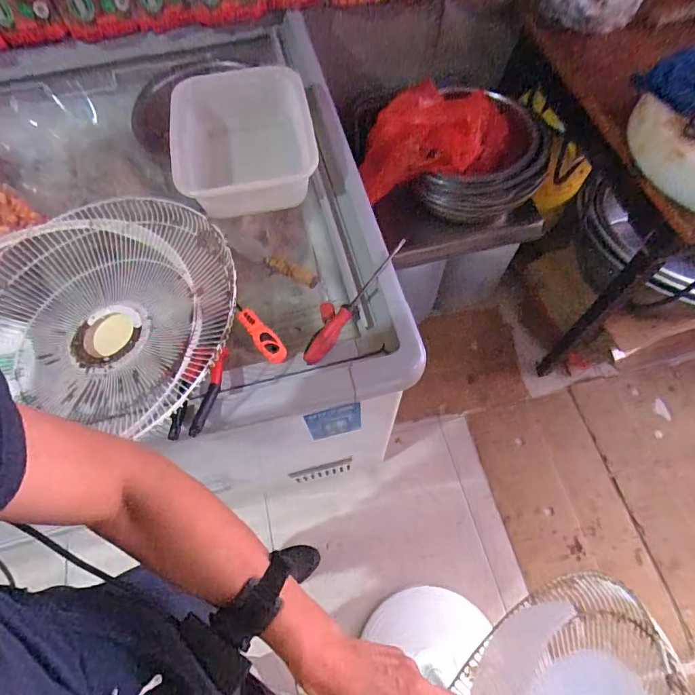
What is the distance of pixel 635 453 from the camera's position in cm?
129.2

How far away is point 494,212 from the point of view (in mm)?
1076

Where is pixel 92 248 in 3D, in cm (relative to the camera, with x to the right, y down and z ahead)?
(-42.9, -16.6, 72.8)

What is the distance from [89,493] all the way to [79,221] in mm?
588

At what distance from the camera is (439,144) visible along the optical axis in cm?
97.4

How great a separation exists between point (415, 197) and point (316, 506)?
3.015 ft

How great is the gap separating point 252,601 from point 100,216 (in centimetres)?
64.9

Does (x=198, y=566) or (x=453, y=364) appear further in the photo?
(x=453, y=364)

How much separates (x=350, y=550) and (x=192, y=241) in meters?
0.964

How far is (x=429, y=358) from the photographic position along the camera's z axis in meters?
1.449

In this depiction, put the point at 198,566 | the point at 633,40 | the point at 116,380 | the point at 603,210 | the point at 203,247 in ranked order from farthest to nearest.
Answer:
1. the point at 603,210
2. the point at 633,40
3. the point at 203,247
4. the point at 116,380
5. the point at 198,566

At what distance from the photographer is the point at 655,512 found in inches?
48.32

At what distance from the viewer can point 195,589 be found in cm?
38.1

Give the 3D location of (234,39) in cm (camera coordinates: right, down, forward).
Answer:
(-27.2, -74.4, 104.2)

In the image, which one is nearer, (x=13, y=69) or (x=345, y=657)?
(x=345, y=657)

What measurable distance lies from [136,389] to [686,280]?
1369mm

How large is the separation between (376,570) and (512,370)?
759mm

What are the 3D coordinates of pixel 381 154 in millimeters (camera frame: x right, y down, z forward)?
(78, -442, 989)

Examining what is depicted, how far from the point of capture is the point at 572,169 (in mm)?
1201

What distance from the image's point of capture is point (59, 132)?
1063 millimetres

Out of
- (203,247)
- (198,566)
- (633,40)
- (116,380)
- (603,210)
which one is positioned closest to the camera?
(198,566)

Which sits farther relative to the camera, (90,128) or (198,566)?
(90,128)

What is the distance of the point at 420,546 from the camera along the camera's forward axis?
3.999 feet
